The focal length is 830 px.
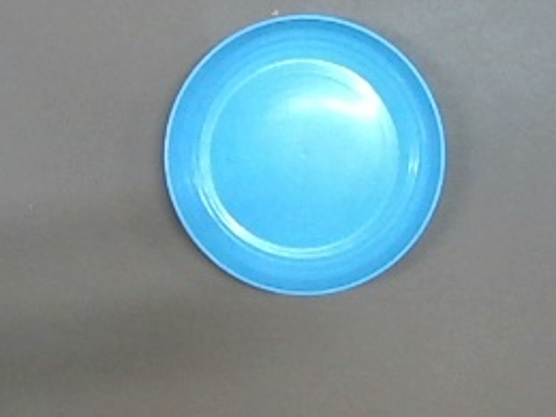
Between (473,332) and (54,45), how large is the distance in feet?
1.21

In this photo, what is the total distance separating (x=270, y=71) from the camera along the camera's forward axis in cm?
58.6

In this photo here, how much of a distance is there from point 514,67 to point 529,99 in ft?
0.08

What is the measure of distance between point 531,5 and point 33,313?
0.43 metres

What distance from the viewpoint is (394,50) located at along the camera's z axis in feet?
1.88

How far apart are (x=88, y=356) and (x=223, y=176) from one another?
6.65 inches

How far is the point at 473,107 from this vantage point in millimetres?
590

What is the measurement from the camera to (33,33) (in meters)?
0.60

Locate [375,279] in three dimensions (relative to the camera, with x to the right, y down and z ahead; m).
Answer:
(0.071, 0.050, 0.606)

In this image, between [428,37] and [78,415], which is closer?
[428,37]

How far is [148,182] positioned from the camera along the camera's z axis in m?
0.61

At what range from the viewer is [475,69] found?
1.926ft

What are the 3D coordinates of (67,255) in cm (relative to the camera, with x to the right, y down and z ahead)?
(-15.6, 3.4, 61.6)

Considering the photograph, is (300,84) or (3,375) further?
(3,375)

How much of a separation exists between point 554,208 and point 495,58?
11.6 centimetres

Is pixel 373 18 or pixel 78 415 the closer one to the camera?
pixel 373 18

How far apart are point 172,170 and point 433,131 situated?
185 mm

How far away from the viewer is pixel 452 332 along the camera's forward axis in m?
0.61

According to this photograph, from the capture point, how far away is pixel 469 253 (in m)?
0.60

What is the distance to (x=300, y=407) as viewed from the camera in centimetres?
61.8

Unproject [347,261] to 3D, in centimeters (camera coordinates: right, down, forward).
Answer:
(4.9, 3.7, 59.1)
